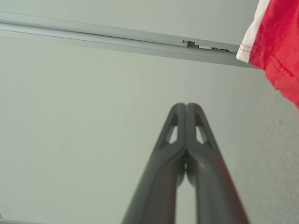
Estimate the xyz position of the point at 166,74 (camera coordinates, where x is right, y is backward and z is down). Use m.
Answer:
(0.051, -0.765, -0.115)

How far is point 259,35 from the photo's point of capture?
21.4cm

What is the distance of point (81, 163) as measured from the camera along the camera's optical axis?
1069 mm

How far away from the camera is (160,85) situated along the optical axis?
792 millimetres

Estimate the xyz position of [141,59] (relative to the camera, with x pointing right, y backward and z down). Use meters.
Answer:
(-0.023, -0.746, -0.155)

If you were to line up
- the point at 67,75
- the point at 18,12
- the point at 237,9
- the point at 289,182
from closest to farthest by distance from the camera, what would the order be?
the point at 289,182, the point at 237,9, the point at 18,12, the point at 67,75

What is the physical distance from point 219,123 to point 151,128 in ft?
0.778

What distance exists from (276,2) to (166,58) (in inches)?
21.68

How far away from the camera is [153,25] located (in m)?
0.680

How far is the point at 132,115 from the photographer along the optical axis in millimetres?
881

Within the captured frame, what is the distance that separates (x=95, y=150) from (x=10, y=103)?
0.326 m

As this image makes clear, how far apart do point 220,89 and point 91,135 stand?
49.7 centimetres

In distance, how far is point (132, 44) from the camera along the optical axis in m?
0.724

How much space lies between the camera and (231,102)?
0.794 m

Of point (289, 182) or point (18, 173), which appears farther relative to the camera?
point (18, 173)

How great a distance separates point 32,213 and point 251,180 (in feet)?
4.122

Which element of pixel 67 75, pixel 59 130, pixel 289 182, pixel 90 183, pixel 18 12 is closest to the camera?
pixel 289 182

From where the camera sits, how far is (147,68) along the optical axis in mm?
761

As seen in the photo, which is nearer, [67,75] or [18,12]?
[18,12]

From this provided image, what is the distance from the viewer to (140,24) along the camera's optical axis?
68.4cm

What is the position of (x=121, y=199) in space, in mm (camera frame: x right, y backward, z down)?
(-122, -1189, 394)

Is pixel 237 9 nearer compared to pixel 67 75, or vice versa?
pixel 237 9

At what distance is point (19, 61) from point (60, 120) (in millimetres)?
232
